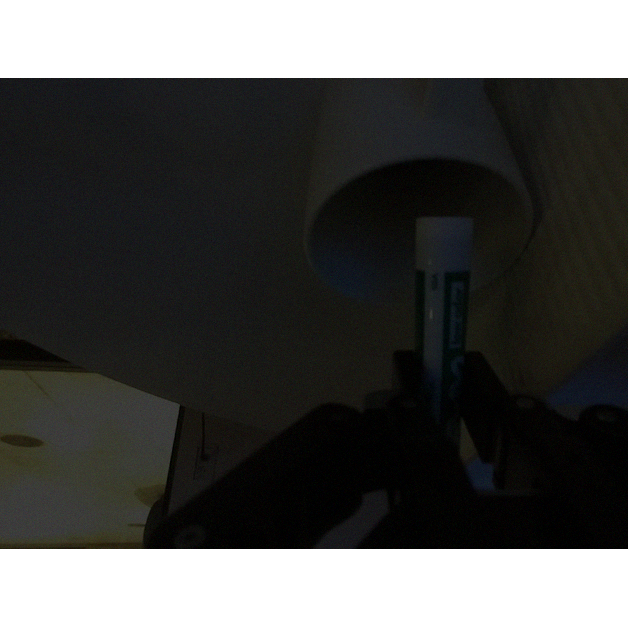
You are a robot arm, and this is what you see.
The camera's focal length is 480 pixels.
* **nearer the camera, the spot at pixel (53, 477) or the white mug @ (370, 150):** The white mug @ (370, 150)
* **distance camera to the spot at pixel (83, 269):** 370 mm
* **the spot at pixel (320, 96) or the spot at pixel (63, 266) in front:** The spot at pixel (320, 96)
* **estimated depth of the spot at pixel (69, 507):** 3943 mm
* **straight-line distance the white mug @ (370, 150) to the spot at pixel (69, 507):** 4544 mm
